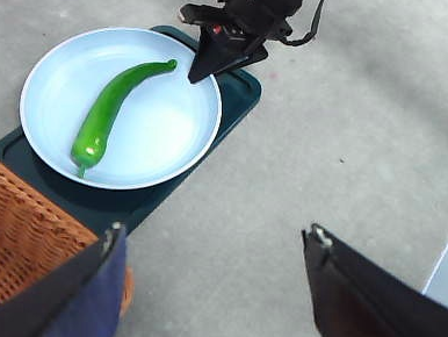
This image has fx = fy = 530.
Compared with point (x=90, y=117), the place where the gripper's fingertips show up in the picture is lower.
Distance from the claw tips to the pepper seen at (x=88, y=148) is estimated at 15 inches.
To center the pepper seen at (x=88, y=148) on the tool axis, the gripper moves 5 inches to the left and 4 inches down.
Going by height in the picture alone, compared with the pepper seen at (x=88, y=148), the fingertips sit lower.
